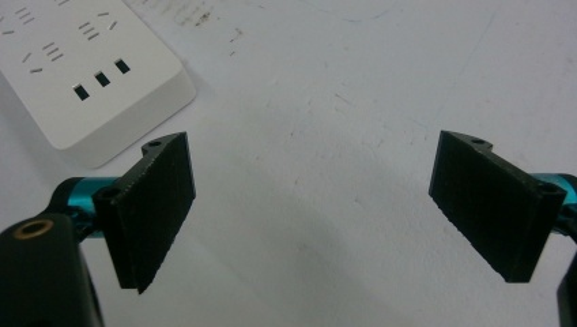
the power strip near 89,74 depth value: 7.0in
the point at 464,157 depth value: 3.4in
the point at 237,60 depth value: 8.6in
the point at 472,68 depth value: 8.4in
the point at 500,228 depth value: 3.0in
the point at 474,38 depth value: 8.8in
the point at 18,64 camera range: 7.2in
